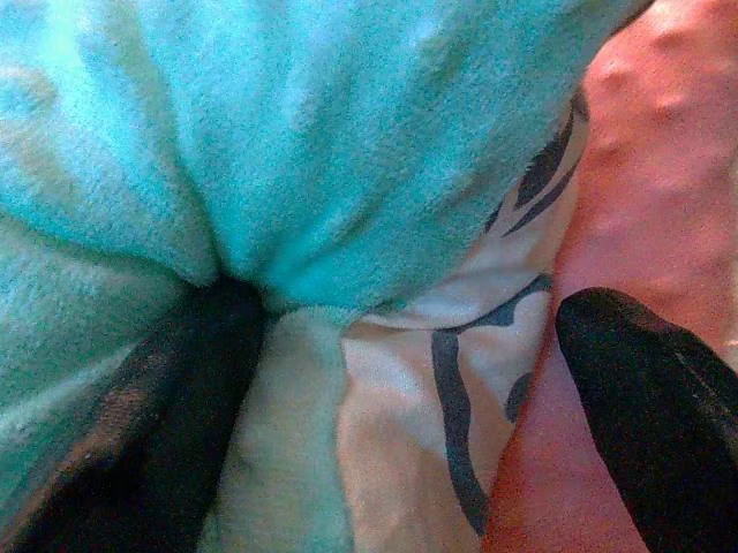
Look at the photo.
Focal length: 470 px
What is the direct line distance between the surface at (279, 372) and the surface at (484, 380) (inches)? Digits only.
1.8
What's the straight distance from the surface at (96, 22) over to the surface at (348, 482) (inches)? Digits only.
3.0
Find the distance between the surface at (42, 24) and the camera. (in inches) Digits only.
2.5
I want to know how far the surface at (42, 24) is from the surface at (153, 327). (in inches) Digits only.
1.8
I need to know if the surface at (348, 482) is closer than 5 inches to the camera.
yes
